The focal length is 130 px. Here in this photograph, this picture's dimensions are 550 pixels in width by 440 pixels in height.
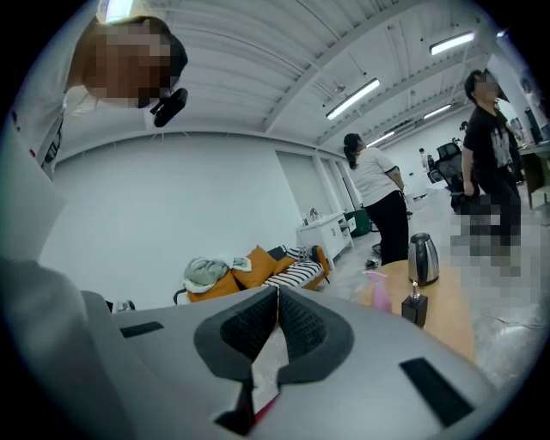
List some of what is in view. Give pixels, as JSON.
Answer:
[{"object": "kettle", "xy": [423, 260]}]

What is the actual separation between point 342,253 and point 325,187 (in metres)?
2.07

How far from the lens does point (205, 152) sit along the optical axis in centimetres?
171.8

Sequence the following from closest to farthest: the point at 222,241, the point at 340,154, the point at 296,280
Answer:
1. the point at 296,280
2. the point at 222,241
3. the point at 340,154

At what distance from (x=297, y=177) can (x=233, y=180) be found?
1.75 meters

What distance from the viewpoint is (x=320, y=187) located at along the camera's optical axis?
11.781 feet

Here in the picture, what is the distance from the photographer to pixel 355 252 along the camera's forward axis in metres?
2.27

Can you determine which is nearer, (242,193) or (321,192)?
(242,193)

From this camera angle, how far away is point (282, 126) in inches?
97.36

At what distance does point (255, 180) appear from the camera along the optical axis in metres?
2.12

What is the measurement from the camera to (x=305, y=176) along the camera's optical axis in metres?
3.29

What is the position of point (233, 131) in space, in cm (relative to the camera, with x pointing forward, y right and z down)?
(190.0, -74.9, -156.4)

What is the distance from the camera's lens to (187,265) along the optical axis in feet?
3.93

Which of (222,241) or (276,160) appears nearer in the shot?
(222,241)

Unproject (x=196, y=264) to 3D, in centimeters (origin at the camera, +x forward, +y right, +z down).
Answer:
(120.4, -84.6, 44.0)

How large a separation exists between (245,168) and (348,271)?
231.3cm

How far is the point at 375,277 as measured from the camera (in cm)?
40.0

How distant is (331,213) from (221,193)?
302.4 cm
